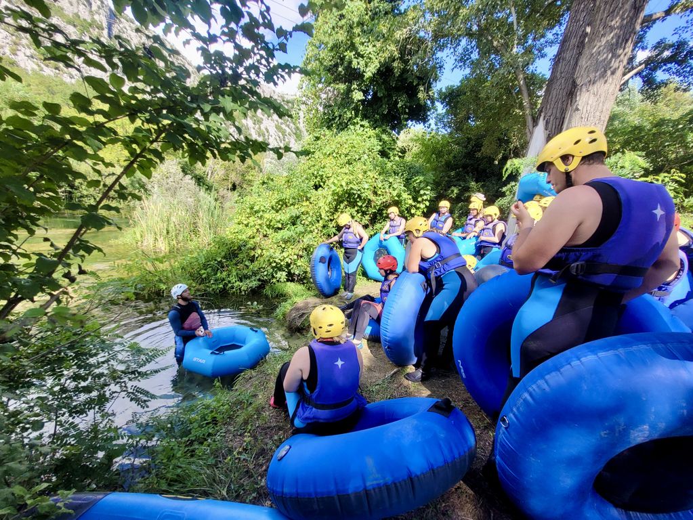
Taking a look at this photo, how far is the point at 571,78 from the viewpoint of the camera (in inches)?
175

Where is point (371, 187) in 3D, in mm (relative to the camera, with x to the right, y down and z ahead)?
(735, -2134, 8477)

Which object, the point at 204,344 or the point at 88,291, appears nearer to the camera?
the point at 88,291

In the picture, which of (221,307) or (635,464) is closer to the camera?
(635,464)

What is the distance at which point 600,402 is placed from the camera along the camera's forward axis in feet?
3.84

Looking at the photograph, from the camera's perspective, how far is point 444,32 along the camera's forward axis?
26.2 feet

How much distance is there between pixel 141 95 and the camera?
1.45m

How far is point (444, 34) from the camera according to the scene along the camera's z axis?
8.05m

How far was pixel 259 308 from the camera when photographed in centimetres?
672

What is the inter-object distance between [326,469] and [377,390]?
5.28 feet

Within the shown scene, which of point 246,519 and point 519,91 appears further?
point 519,91

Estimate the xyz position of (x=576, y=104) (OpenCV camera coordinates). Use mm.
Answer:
(3375, -2278, 4238)

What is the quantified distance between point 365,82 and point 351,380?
11.7 m

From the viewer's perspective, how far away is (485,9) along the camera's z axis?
23.4 ft

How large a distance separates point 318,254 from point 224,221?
4.59m

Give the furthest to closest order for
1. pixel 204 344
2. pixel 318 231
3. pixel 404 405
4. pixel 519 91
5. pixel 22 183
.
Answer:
pixel 519 91 > pixel 318 231 > pixel 204 344 > pixel 404 405 > pixel 22 183

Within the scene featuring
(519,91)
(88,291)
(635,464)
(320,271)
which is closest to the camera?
(635,464)

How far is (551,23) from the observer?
8.62 meters

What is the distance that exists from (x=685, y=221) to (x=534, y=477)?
1015cm

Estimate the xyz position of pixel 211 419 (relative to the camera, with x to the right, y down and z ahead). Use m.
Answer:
(-1.28, 1.51, 2.74)

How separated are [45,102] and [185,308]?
3.55 meters

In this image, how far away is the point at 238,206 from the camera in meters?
7.98

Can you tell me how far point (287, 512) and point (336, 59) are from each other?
12879 millimetres
